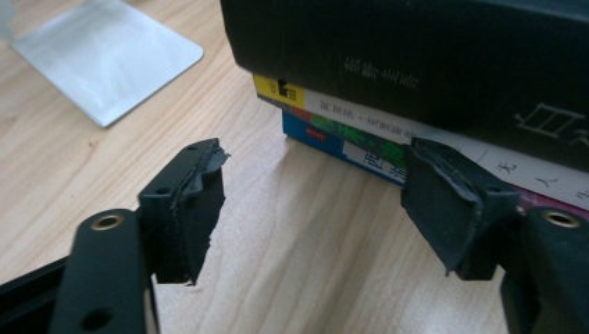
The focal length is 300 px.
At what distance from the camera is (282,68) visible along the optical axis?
9.5 cm

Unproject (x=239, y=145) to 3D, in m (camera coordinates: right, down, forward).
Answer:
(-0.029, -0.011, 0.164)

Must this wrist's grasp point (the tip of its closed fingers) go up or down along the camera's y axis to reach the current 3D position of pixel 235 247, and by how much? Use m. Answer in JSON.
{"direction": "down", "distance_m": 0.030}

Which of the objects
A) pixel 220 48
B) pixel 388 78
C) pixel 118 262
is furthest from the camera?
pixel 220 48

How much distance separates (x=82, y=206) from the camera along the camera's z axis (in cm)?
15.0

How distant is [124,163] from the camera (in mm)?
163

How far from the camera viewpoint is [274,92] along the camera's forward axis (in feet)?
0.36

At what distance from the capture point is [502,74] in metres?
0.07

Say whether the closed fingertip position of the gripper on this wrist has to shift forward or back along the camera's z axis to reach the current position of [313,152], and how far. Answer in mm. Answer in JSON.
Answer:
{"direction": "forward", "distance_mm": 47}

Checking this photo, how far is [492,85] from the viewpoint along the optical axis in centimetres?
7.0

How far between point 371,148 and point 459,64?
0.05m

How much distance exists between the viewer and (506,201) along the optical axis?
67mm

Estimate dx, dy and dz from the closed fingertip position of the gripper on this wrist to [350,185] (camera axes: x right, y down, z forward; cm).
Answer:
(1.8, 0.3, 3.6)

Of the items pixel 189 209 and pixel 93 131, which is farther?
pixel 93 131

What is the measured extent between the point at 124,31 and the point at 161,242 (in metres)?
0.21

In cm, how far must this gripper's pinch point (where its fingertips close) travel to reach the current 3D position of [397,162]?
2.9

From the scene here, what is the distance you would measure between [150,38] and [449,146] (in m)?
0.22

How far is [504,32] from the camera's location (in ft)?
0.20

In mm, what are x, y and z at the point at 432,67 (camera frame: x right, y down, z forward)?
(34, -24, 74)

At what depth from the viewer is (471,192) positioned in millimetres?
72

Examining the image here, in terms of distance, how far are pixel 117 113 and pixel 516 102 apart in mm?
195

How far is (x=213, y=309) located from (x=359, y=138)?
9.1 centimetres

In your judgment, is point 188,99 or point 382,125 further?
point 188,99

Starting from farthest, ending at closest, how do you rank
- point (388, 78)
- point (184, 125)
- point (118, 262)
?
point (184, 125) → point (388, 78) → point (118, 262)

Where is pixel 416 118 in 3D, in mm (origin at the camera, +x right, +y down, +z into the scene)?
(32, -12, 79)

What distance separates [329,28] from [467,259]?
2.66 inches

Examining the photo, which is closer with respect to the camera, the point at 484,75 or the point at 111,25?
the point at 484,75
